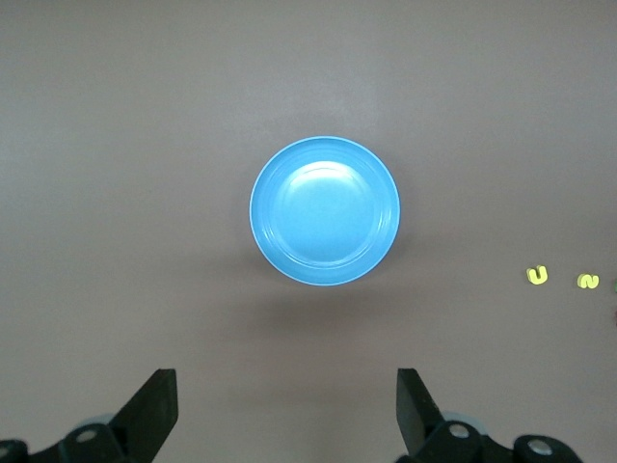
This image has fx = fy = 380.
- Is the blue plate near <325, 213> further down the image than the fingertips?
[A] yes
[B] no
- B
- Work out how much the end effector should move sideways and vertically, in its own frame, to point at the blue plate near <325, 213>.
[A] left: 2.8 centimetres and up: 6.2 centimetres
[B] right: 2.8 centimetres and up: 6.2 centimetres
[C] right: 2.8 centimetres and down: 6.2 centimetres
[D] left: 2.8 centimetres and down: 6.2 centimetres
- B
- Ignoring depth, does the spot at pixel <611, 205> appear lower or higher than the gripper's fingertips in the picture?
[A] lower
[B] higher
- B
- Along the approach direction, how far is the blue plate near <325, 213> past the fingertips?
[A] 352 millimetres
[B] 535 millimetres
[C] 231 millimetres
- A
